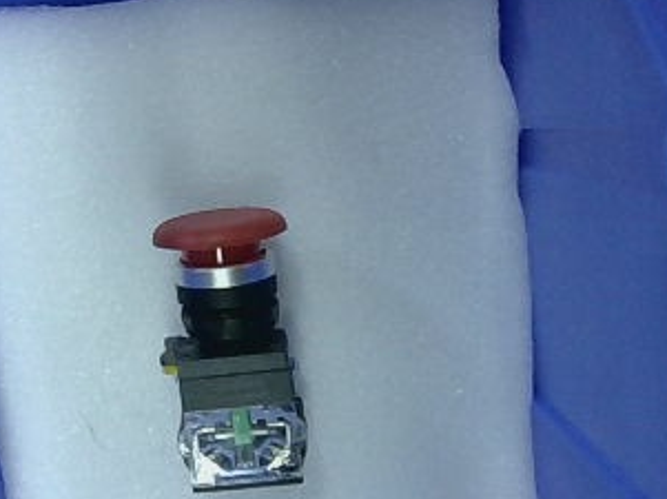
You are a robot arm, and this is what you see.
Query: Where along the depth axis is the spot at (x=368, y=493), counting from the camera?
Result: Relative to the camera, the spot at (x=368, y=493) sits at a depth of 33 centimetres.
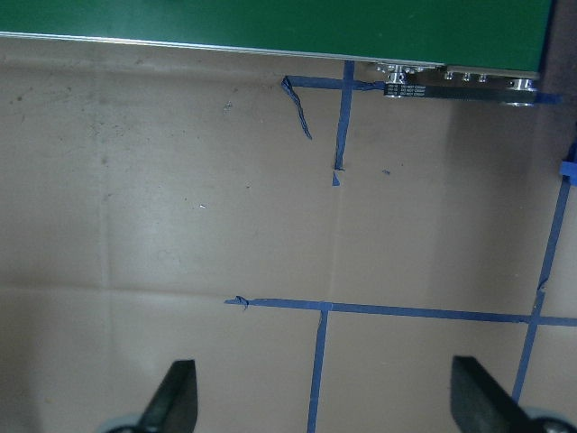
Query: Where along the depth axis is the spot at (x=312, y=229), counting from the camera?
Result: Relative to the camera, the spot at (x=312, y=229) sits at a depth of 46 centimetres.
